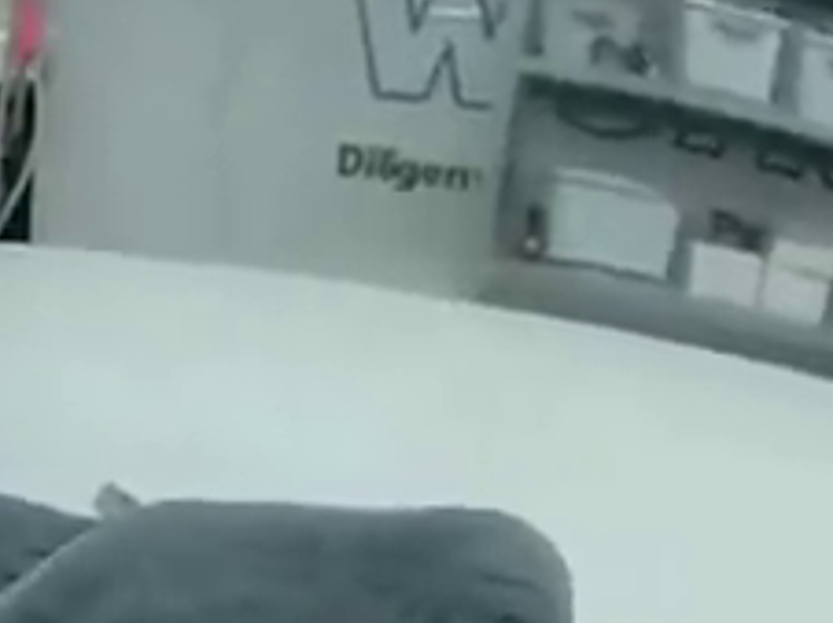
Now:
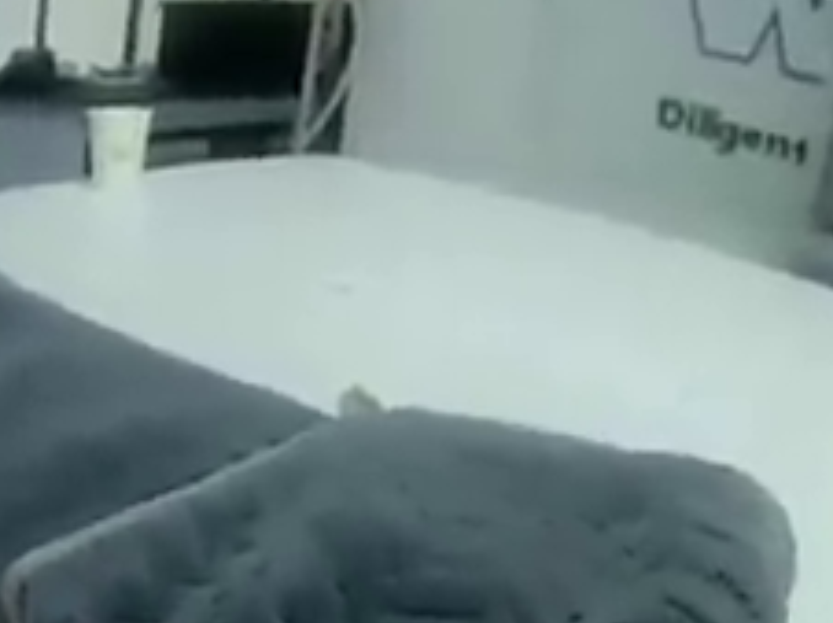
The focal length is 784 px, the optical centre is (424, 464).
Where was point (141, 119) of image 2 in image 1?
out of view
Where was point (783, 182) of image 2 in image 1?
[462, 212]
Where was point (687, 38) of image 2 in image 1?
[362, 83]
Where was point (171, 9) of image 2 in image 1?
out of view
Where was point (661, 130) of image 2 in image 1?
[341, 177]
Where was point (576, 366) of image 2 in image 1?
[207, 421]
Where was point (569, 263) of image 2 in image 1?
[220, 321]
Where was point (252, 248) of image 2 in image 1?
out of view
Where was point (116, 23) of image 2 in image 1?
out of view
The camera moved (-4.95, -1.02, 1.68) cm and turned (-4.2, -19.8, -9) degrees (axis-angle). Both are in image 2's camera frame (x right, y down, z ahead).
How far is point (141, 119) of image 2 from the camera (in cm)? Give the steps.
Match in image 1: out of view, so can't triangulate
Depth by eye ≈ 74.4 cm
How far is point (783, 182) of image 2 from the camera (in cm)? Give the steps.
Match in image 1: (462, 212)
Lens distortion: too large to triangulate
Depth by eye ≈ 227.3 cm
